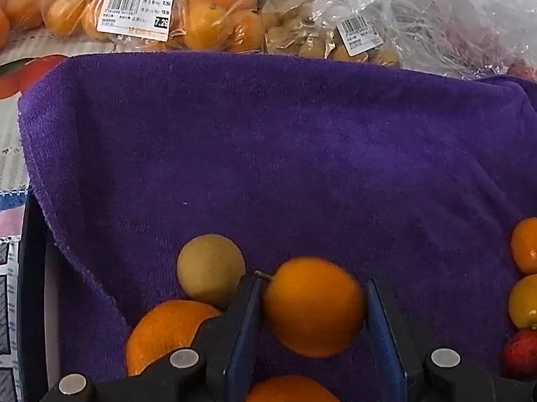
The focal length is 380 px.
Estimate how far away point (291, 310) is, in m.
0.105
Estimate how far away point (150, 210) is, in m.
0.157
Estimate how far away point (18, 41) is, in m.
0.198
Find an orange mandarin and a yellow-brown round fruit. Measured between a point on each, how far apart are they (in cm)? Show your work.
Orange mandarin: at (314, 309), depth ≈ 10.4 cm
Yellow-brown round fruit: at (210, 269), depth ≈ 12.8 cm
Gap across the image ≈ 3.7 cm
Depth gap = 12.8 − 10.4 = 2.4 cm
Distance = √(gap across the image² + depth gap²) = √(3.7² + 2.4²) = 4.4 cm
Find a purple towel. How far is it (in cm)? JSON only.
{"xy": [290, 146], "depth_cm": 20.6}
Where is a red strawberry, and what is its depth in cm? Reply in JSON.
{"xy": [525, 351], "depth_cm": 15.1}
